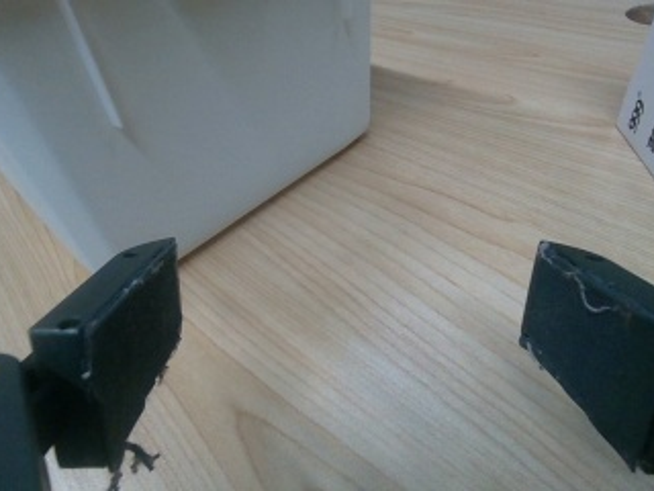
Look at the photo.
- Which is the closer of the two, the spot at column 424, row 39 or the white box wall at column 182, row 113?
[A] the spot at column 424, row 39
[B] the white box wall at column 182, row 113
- B
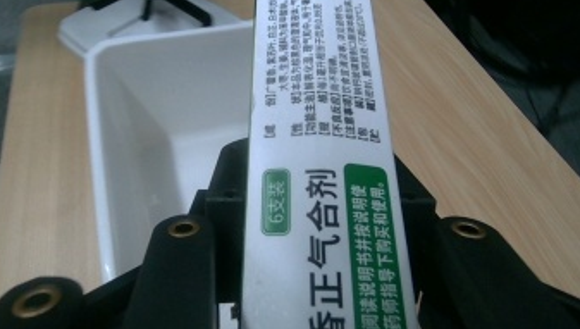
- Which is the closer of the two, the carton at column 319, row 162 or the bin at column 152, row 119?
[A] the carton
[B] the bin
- A
